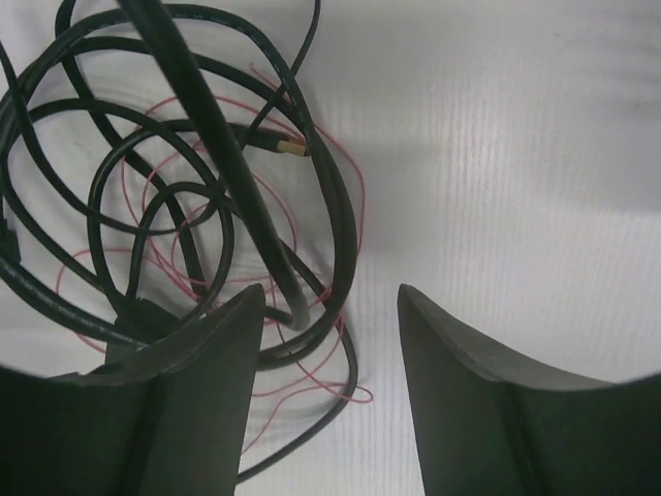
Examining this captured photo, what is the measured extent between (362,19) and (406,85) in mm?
35

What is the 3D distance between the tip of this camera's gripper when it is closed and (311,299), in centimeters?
6.4

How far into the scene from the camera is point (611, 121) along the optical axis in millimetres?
182

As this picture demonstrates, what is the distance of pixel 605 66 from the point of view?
0.579 ft

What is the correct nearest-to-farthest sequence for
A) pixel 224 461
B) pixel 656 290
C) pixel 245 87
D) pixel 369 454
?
pixel 224 461 < pixel 245 87 < pixel 656 290 < pixel 369 454

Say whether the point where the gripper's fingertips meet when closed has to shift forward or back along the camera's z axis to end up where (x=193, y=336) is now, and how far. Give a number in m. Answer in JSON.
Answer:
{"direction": "back", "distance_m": 0.055}

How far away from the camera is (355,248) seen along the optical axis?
0.627ft

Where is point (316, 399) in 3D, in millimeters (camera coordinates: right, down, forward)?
(-9, 89, 232)

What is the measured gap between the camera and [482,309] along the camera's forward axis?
210 millimetres

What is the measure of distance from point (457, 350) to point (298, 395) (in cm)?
16.7

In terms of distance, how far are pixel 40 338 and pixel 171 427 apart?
0.230 metres

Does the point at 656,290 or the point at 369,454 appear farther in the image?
the point at 369,454

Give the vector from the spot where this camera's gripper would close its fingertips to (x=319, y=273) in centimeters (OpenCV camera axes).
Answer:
(-0.5, -0.4, 6.1)

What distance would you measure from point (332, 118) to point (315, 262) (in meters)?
0.073

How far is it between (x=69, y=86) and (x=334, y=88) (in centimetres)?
13.2

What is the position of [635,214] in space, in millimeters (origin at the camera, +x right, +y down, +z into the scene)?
(148, -16, 192)

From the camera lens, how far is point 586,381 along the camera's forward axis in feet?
0.218

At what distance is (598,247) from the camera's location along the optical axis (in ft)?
0.648

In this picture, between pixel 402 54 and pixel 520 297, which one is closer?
pixel 402 54

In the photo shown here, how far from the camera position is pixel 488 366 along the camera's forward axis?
76mm

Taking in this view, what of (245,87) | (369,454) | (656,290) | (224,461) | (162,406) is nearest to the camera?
(162,406)

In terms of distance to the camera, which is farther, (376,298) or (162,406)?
(376,298)

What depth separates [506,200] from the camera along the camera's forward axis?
7.66 inches

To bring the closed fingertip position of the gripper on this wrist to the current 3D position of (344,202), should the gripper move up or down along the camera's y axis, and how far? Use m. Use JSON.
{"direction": "up", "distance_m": 0.039}

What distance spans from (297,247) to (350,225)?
36mm

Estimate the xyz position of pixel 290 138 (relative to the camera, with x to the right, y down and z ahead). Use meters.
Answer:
(-0.019, -0.050, 0.183)

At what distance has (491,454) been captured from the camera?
0.064 metres
